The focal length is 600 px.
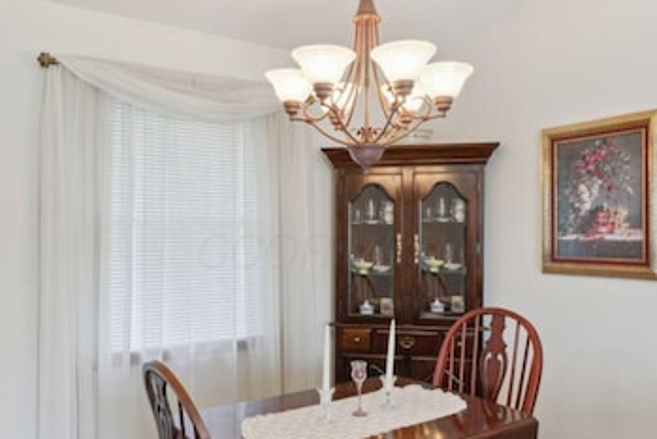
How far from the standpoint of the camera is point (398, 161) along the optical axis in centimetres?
348

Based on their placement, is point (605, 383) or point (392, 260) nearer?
point (605, 383)

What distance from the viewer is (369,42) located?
2042mm

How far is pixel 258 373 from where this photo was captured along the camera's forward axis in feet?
11.0

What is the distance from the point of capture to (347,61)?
5.93 ft

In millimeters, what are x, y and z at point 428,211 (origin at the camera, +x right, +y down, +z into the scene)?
(576, -38, 3520)

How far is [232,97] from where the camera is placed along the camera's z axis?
3.22 metres

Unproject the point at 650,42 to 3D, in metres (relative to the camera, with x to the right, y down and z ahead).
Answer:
(1.45, -0.79, 2.79)

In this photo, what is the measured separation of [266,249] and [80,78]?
1.29m

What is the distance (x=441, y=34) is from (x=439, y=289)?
1.49 metres

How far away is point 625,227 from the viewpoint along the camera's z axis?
2.85 m

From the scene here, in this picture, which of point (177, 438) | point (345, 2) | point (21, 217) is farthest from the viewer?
point (345, 2)

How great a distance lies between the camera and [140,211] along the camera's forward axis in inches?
118

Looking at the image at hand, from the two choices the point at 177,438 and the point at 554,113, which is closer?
the point at 177,438

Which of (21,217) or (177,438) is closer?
(177,438)

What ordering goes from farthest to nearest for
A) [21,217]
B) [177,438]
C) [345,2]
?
[345,2] → [21,217] → [177,438]

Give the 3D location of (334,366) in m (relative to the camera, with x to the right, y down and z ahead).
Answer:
(0.03, 0.87, 3.53)

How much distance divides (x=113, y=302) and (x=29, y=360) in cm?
45

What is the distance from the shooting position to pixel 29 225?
8.79 feet

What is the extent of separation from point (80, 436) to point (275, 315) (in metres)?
1.18

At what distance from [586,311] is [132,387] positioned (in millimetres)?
2298

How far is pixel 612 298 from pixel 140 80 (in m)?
2.51

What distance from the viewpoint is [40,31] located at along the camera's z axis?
2745 mm
